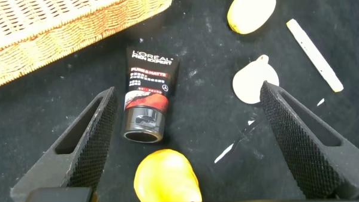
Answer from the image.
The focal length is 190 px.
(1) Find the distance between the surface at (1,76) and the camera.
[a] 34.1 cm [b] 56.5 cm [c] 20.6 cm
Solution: [c] 20.6 cm
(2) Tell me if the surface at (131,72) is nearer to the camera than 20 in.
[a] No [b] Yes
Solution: [b] Yes
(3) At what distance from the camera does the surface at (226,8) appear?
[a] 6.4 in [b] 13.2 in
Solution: [b] 13.2 in
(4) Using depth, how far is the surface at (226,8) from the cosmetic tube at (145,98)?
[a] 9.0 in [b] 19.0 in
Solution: [a] 9.0 in
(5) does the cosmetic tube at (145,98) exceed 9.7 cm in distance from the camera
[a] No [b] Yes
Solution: [b] Yes
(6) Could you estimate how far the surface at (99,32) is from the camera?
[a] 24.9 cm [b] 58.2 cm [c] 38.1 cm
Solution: [a] 24.9 cm
